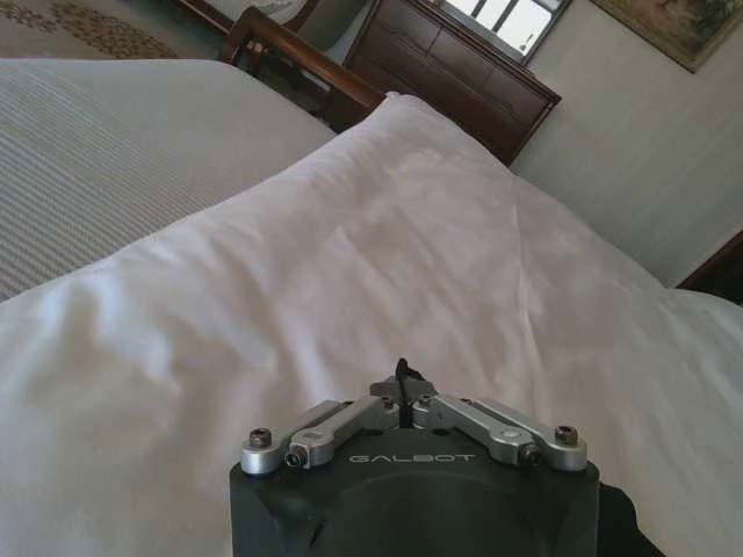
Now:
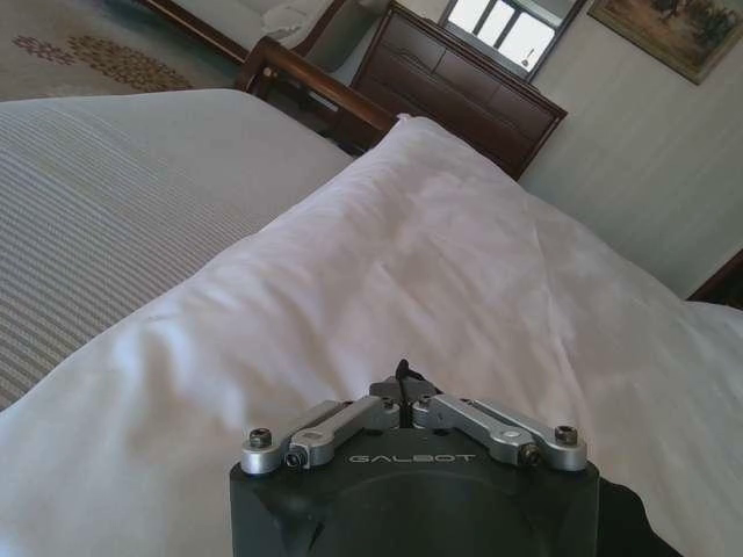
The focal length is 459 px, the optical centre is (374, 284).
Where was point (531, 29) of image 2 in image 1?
[530, 12]
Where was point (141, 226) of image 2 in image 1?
[106, 192]
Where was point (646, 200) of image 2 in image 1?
[637, 189]
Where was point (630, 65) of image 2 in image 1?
[627, 51]
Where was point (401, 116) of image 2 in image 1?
[389, 94]
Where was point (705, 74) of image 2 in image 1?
[701, 63]
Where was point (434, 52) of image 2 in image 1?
[429, 33]
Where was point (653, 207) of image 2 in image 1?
[644, 196]
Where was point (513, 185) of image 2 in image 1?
[498, 165]
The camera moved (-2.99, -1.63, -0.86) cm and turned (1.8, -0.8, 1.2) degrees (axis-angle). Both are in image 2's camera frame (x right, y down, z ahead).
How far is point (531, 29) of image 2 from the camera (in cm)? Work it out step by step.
Match in image 1: (530, 12)
Lens distortion: small
With the camera's turn undone = (530, 12) rotated by (-1.8, 0.8, -1.2) degrees = (529, 27)
Disparity in x = 529 - 531 = -2 px, too small to triangulate
Depth by eye: about 277.7 cm
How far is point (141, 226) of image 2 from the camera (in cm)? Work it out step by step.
Match in image 1: (106, 192)
Lens distortion: small
With the camera's turn undone = (106, 192) rotated by (-1.8, 0.8, -1.2) degrees = (114, 213)
Disparity in x = 114 - 141 = -27 px
Pixels from centre = 114 - 374 = -260 px
Depth = (focal length * move right - pixels from centre * move ahead) / disparity = (459 * (-2.99) - (-260) * (-0.86)) / (-27) = (-1372.41 - 223.6) / (-27) = -1596.01 / (-27) = 59.1 cm
